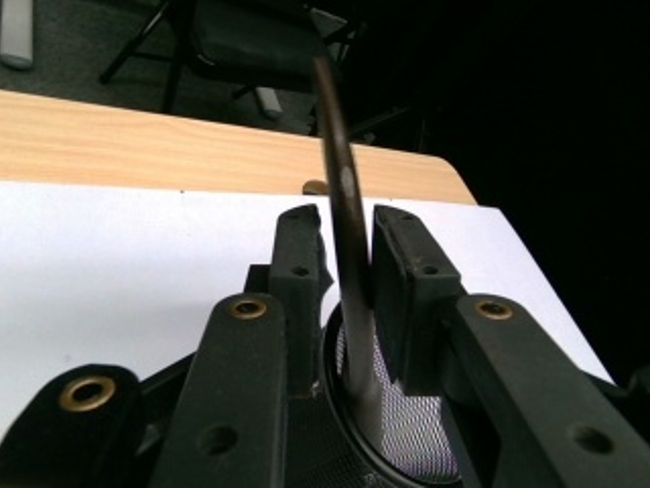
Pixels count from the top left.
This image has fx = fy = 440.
Which object has the greater depth, the point at (33, 80) or the point at (126, 224)?
A: the point at (126, 224)
B: the point at (33, 80)
-> B
Which object has the greater depth, the point at (112, 356) or the point at (122, 82)?
A: the point at (112, 356)
B: the point at (122, 82)
-> B
Which object has the greater depth, the point at (421, 375) or the point at (518, 297)?
A: the point at (421, 375)
B: the point at (518, 297)
-> B
What distance is the point at (92, 273) from the camera at?
A: 34.1 centimeters
B: 24.0 centimeters
-> B
How far apart are the point at (126, 224) and the point at (33, 80) in real space, point to point?
A: 51.4 centimeters
B: 236.7 centimeters
C: 508.0 centimeters
D: 110.3 centimeters
-> D
need distance the point at (92, 273) to the point at (421, 375)
A: 112.9 centimeters
B: 64.7 centimeters
C: 21.2 centimeters
D: 37.1 centimeters
-> C
